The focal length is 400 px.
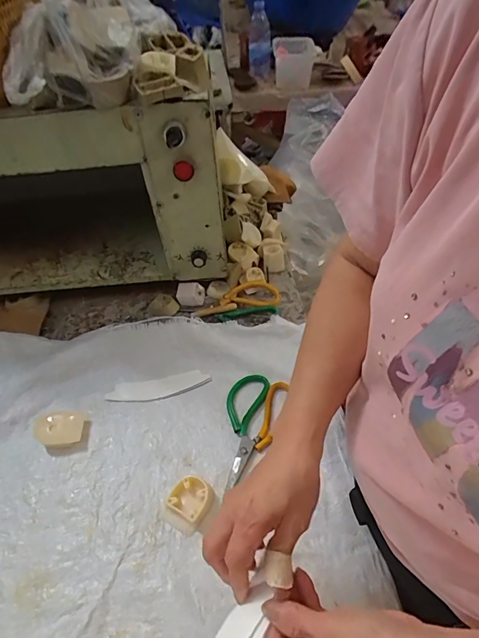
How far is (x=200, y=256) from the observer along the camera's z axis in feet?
2.148

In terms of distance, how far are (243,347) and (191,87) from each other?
1.178 ft

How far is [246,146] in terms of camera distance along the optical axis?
262.0 centimetres

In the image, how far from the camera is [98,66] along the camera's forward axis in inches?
19.51

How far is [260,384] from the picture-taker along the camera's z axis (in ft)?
1.935

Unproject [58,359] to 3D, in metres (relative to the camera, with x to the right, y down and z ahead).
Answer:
(-0.288, 0.067, 0.624)

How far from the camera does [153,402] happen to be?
584 mm

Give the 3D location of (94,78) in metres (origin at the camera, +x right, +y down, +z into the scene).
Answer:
(-0.167, -0.275, 0.477)

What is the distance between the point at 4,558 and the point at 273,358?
43.6 cm

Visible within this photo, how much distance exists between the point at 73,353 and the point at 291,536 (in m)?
0.472

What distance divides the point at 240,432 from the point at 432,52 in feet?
1.455

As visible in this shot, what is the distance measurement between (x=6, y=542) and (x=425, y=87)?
0.598 metres

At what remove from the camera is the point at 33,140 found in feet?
1.684

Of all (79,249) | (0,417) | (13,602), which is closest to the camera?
(13,602)

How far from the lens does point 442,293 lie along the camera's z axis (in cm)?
20.9

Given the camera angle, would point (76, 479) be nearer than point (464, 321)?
No

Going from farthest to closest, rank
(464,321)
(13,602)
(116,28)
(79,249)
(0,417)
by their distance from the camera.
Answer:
(79,249), (0,417), (116,28), (13,602), (464,321)

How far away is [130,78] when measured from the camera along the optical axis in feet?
1.648

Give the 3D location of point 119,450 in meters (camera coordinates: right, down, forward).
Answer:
(-0.166, 0.185, 0.535)

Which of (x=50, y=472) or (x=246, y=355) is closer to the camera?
(x=50, y=472)

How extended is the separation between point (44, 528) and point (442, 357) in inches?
19.48

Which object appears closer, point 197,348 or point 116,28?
point 116,28

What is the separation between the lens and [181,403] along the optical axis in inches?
22.80
